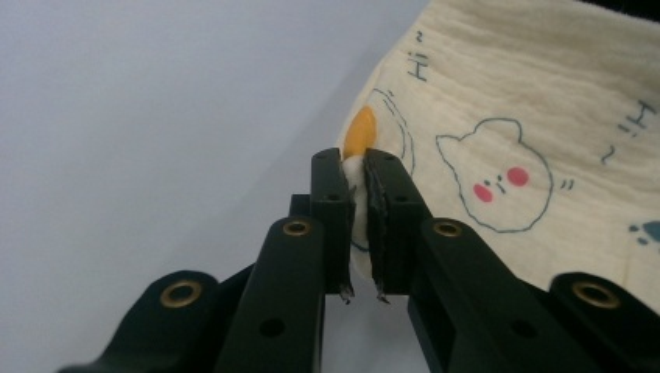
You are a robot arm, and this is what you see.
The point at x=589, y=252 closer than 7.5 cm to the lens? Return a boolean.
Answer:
False
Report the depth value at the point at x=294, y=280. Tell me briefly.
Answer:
Looks like 6.2 cm.
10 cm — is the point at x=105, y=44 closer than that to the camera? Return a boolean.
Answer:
False
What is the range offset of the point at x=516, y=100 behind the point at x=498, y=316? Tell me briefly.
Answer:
Close to 9.1 cm.
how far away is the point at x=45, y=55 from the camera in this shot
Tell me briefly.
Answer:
Depth: 17.2 cm.
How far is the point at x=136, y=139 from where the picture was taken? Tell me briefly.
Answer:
Maybe 15.7 cm.
